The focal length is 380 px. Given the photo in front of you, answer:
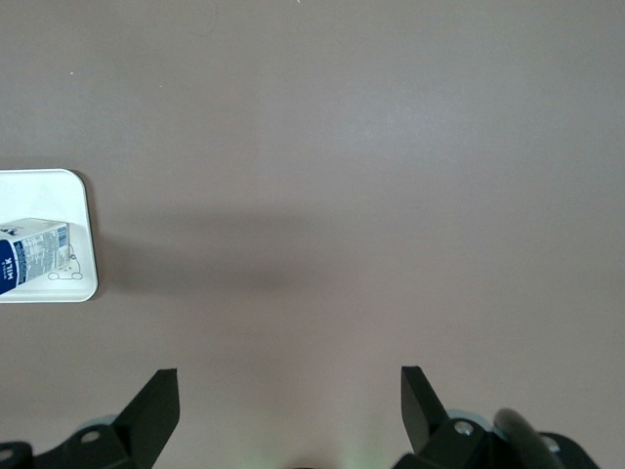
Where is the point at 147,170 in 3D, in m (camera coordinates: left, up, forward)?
(0.264, 0.104, 0.595)

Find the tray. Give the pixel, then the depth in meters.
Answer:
[86,220], 0.607 meters

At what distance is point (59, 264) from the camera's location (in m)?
0.601

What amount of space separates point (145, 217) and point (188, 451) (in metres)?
0.442

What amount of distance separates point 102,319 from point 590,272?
0.814m

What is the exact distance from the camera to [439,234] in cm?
59.5

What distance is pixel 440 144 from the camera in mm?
568

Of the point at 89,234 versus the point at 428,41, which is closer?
the point at 428,41

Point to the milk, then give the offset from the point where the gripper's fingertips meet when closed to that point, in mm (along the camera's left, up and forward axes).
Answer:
[35, 256], offset (397, 30, 382)

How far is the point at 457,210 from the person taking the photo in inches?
23.09

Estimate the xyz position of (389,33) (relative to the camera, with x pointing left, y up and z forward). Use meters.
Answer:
(-0.107, 0.291, 0.540)

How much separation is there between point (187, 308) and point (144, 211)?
17.6 cm

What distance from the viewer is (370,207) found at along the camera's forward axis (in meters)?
0.592

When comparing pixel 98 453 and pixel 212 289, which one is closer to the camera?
pixel 98 453

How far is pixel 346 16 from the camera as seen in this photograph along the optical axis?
1.766 feet

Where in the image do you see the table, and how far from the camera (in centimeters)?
(291, 401), 66.5 centimeters

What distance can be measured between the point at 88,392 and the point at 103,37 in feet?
1.970

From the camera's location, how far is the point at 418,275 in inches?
23.99

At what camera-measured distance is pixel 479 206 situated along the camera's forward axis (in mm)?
583

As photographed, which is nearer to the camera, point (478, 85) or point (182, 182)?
point (478, 85)
